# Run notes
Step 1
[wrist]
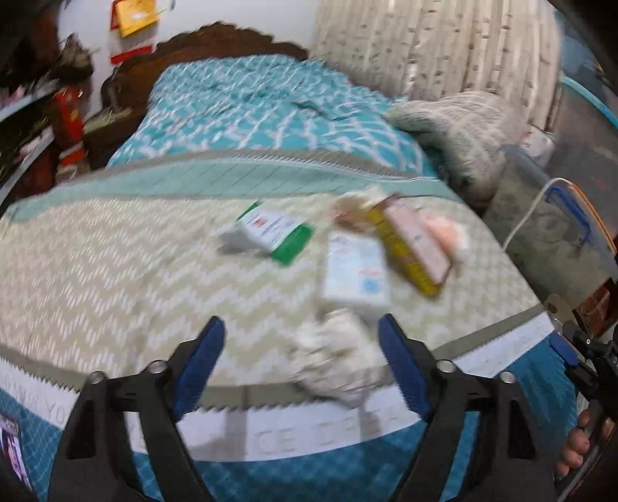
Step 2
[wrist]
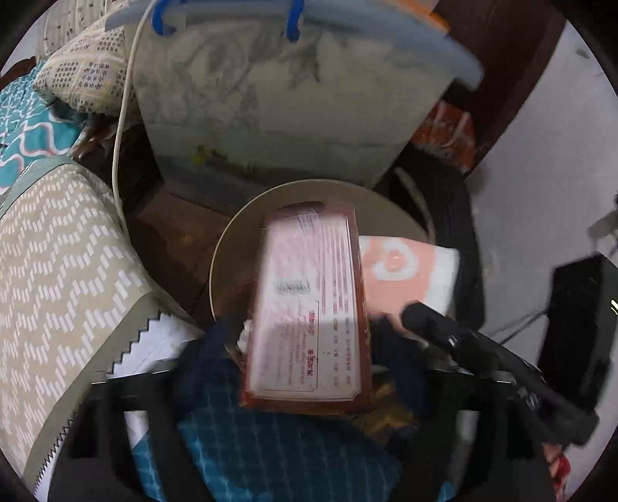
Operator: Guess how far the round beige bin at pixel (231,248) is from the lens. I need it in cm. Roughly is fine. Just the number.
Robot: 19
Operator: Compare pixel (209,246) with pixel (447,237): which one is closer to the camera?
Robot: pixel (209,246)
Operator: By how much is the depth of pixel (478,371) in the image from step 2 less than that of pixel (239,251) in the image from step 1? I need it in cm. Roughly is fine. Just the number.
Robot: 18
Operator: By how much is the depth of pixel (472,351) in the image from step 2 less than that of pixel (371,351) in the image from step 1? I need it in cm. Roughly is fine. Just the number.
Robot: 8
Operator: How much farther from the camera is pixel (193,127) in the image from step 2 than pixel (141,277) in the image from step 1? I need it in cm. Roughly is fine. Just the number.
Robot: 5
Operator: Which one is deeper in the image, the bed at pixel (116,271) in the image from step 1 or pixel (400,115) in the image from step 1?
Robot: pixel (400,115) in the image from step 1
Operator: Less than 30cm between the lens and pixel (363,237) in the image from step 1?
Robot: Yes.
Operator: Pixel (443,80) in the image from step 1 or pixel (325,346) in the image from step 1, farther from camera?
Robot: pixel (443,80) in the image from step 1
